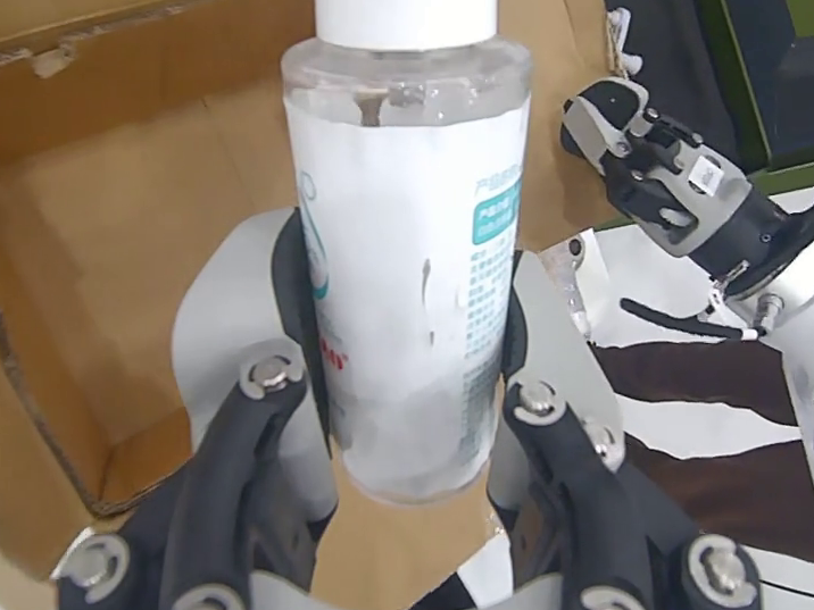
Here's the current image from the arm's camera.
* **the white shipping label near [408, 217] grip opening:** 3.6 cm.
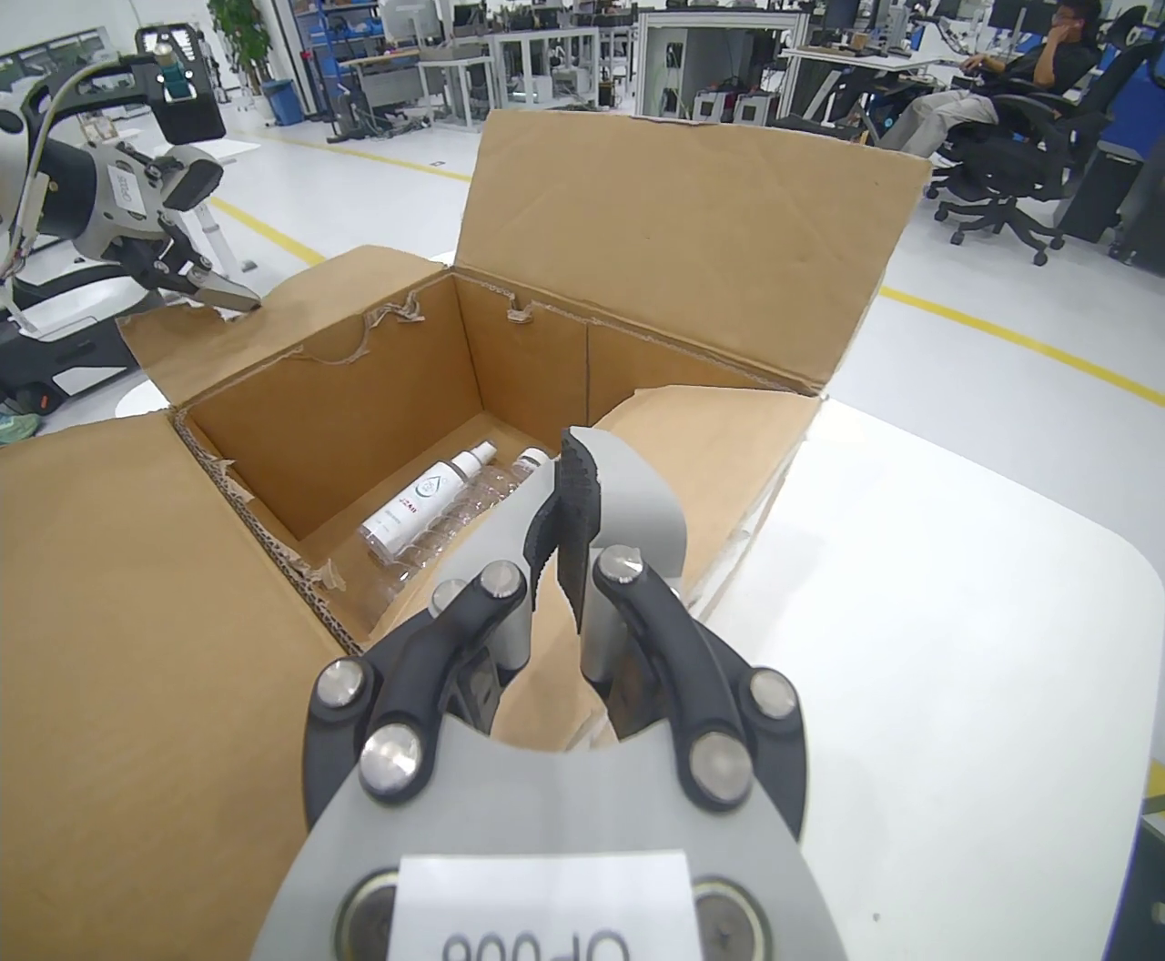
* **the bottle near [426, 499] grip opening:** 3.7 cm.
